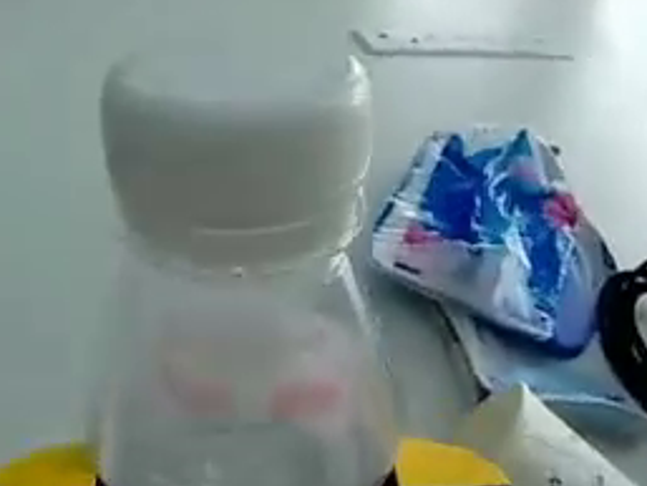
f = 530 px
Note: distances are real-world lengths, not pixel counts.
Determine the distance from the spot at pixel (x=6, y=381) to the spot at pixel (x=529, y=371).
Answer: roughly 0.236 m
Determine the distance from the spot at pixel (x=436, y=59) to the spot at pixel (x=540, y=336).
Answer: roughly 0.338 m
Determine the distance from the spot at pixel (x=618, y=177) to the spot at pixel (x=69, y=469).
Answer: roughly 0.430 m
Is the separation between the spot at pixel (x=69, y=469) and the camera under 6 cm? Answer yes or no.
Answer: no
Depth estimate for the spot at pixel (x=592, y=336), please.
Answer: roughly 0.256 m
